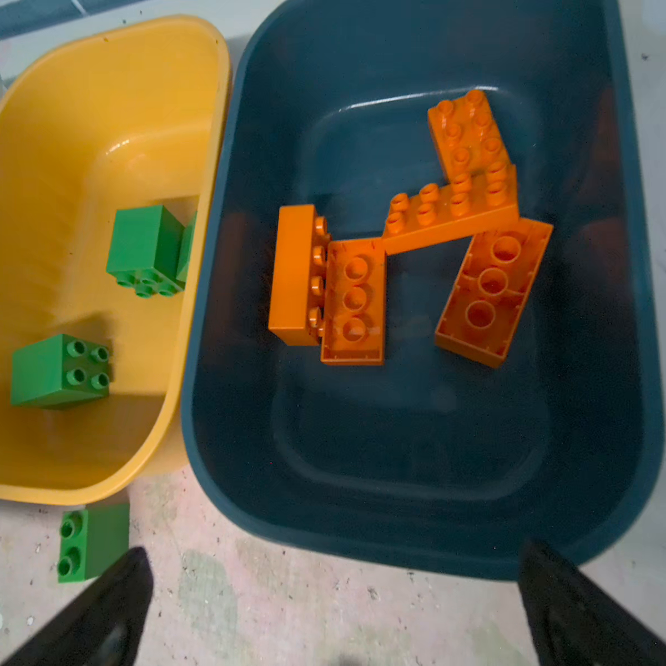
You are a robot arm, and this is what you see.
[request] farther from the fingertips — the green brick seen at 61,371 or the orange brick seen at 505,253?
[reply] green brick
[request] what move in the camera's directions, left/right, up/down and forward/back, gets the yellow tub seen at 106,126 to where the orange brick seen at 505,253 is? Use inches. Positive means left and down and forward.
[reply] [-9.6, 4.2, -3.6]
